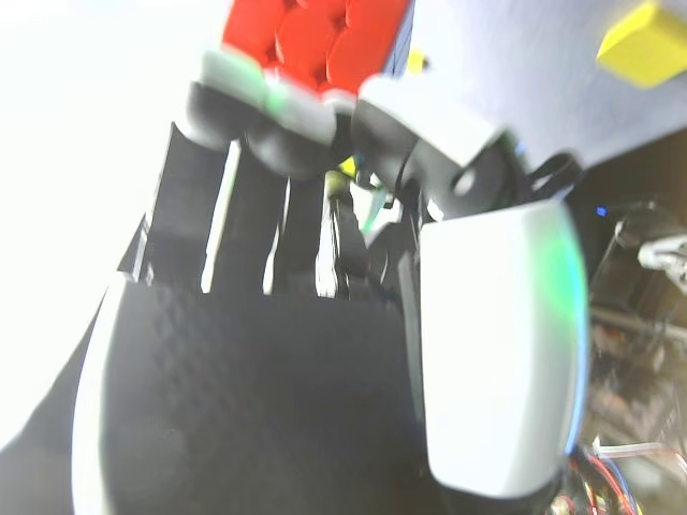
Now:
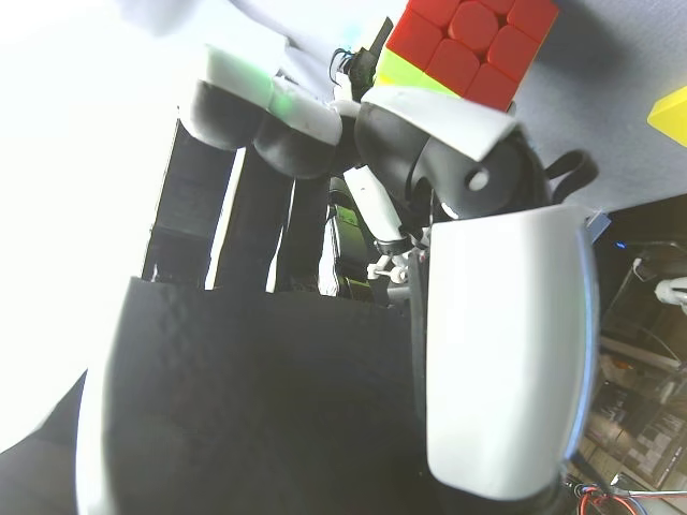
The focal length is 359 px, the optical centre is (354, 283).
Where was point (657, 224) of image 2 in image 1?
[635, 186]
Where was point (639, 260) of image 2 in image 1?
[620, 225]
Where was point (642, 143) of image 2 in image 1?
[598, 86]
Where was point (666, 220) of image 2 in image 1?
[643, 180]
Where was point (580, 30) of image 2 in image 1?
out of view
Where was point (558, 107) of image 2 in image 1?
[509, 55]
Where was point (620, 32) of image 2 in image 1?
out of view
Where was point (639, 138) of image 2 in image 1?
[594, 82]
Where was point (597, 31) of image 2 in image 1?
out of view
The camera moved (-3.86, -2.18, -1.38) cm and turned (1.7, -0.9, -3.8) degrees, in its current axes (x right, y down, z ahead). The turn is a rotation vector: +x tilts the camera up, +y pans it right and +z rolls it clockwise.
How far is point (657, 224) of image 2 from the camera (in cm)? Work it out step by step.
Match in image 1: (635, 186)
Lens distortion: too large to triangulate
Depth ≈ 88.4 cm
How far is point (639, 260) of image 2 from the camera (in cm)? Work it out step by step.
Match in image 1: (620, 225)
Lens distortion: too large to triangulate
Depth ≈ 113.5 cm
